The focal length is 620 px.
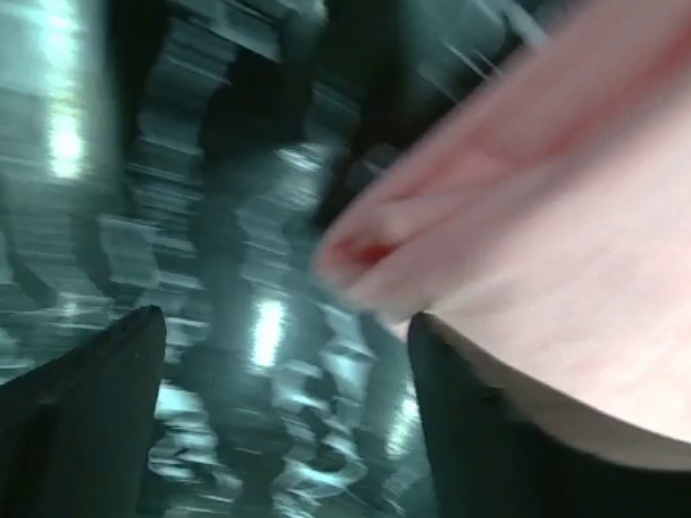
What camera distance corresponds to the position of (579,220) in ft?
0.493

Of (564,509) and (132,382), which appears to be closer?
(564,509)

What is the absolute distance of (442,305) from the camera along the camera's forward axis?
0.156m

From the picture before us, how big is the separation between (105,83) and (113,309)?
0.067 meters

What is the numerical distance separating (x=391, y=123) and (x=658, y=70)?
0.188 feet

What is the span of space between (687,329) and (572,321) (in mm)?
42

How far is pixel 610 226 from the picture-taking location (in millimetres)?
155

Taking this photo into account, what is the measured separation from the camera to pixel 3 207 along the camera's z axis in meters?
0.144

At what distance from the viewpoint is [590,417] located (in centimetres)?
9.1

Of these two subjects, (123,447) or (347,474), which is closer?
(123,447)

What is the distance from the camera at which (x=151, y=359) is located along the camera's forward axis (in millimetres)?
135

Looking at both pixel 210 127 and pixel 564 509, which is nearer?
pixel 564 509

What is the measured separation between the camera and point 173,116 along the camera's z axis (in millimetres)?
137

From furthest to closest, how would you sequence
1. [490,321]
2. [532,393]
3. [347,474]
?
[347,474] → [490,321] → [532,393]

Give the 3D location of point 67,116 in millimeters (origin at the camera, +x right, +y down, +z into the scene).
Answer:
(-62, -32, 133)

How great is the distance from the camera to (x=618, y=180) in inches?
5.74

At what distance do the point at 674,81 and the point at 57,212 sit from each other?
0.144m

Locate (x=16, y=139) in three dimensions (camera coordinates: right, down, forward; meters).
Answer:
(-0.075, -0.027, 0.134)

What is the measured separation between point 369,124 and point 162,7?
5.3 centimetres

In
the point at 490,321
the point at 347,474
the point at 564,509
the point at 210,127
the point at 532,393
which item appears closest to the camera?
the point at 564,509

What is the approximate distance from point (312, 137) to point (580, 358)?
0.102 m

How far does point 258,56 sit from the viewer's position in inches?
5.21

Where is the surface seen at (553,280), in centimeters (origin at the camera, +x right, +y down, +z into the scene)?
(5.2, 0.5, 16.2)
